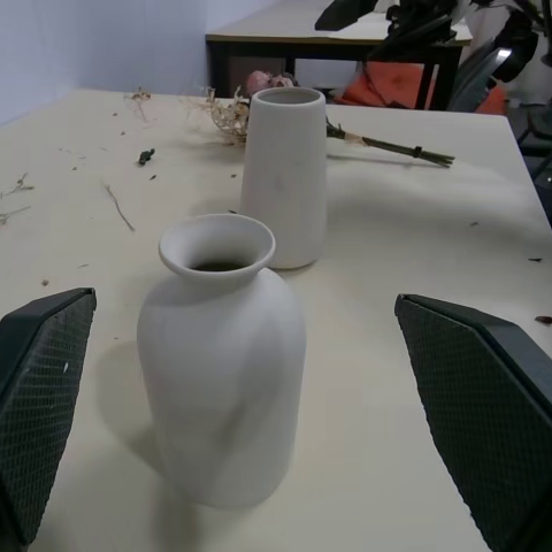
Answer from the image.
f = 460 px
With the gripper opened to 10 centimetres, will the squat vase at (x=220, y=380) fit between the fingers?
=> Yes
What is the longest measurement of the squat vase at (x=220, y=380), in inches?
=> 5.4 inches
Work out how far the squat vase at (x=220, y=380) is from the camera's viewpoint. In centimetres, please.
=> 17.3 centimetres
